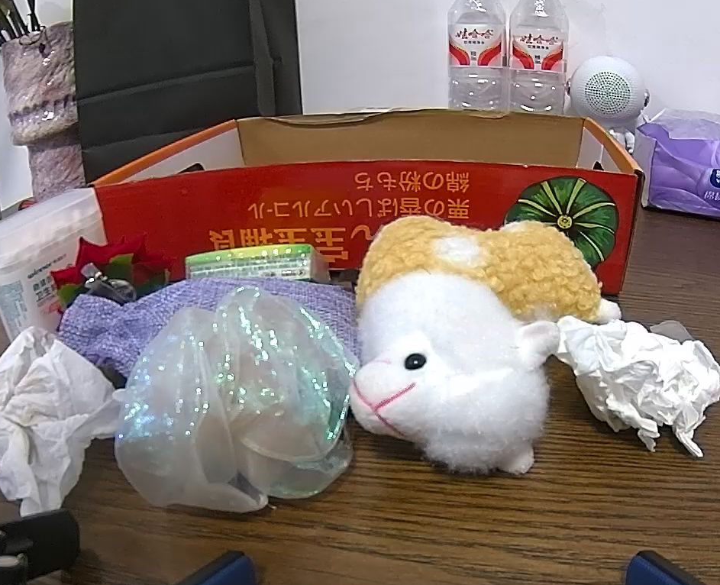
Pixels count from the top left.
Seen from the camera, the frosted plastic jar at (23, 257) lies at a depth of 23 cm.
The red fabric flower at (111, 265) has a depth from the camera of 24 cm.
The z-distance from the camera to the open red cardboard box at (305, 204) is 31 cm.
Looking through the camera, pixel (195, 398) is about 15 cm away.
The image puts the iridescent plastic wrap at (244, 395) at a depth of 15 cm.
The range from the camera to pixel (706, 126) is 44 cm.
